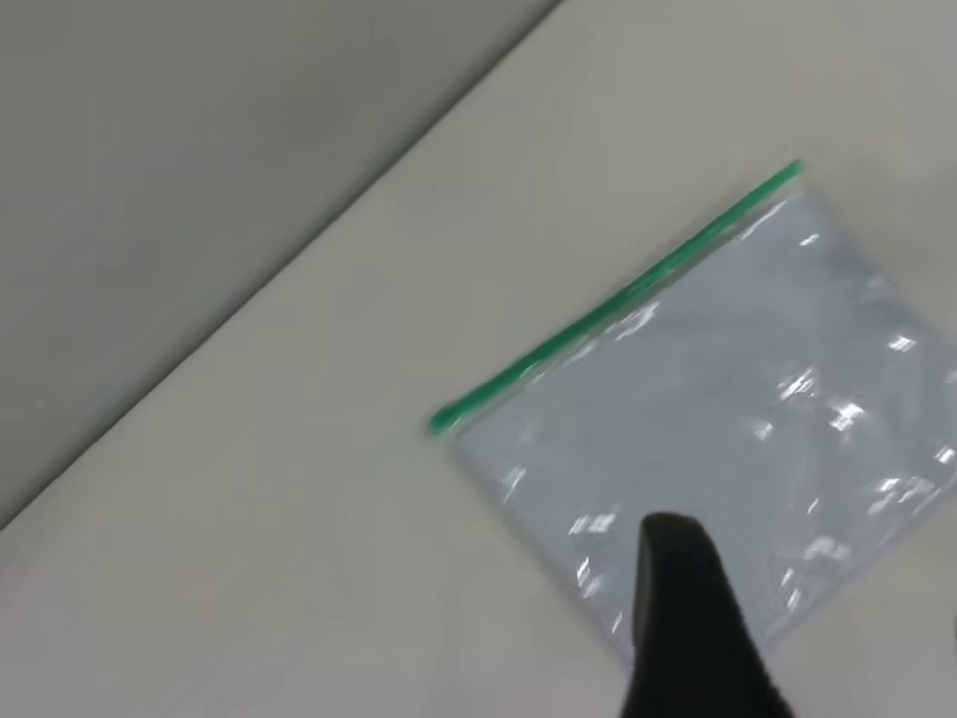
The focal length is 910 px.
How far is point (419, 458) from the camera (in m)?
0.584
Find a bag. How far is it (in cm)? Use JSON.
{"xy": [718, 434], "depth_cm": 60.2}
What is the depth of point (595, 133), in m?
0.612
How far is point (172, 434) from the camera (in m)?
0.593
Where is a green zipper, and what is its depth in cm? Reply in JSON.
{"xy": [613, 305], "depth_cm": 59.2}
